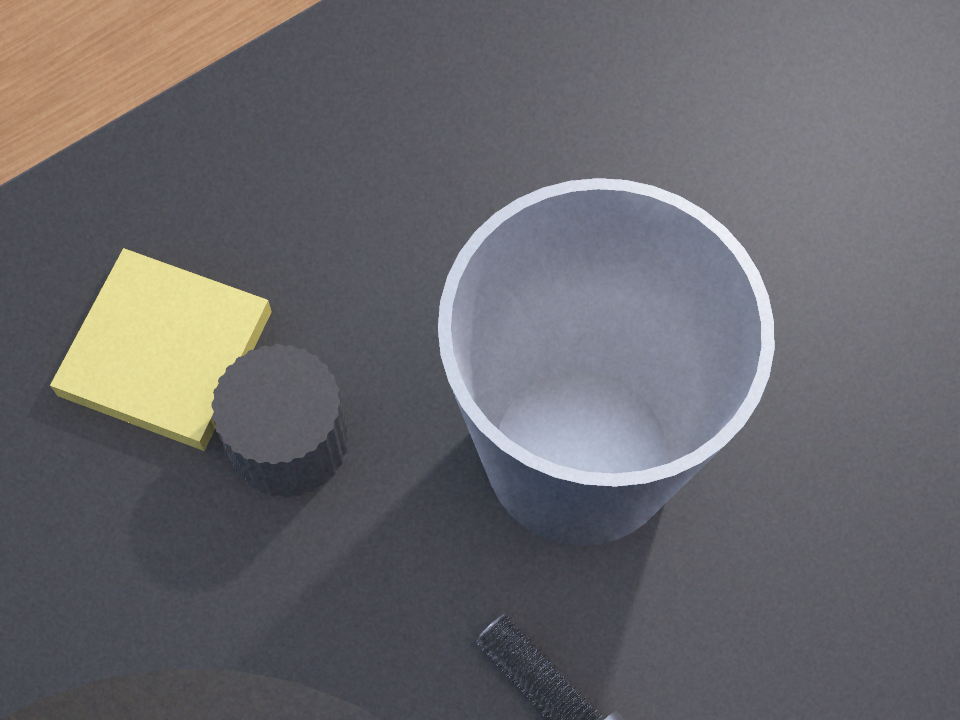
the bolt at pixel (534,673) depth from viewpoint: 0.389 m
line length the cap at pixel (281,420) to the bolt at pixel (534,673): 0.095 m
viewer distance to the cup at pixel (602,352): 0.423 m
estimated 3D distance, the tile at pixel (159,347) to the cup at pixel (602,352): 0.128 m
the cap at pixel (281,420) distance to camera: 0.400 m
